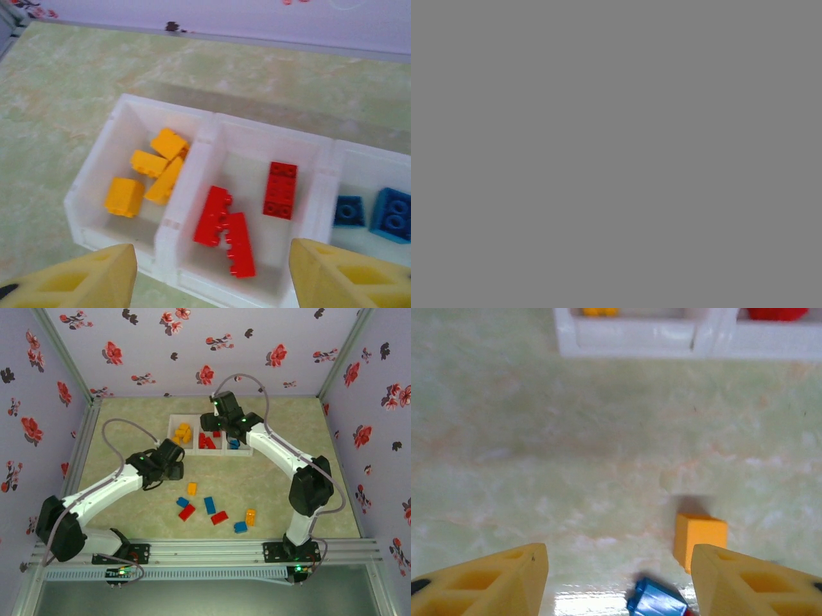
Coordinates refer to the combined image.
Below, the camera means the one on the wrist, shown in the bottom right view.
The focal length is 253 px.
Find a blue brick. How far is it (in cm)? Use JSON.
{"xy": [655, 600], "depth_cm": 20.5}
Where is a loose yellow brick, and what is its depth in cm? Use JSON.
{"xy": [700, 539], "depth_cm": 19.5}
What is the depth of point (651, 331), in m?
0.191
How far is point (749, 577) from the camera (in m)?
0.069
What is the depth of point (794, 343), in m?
0.201
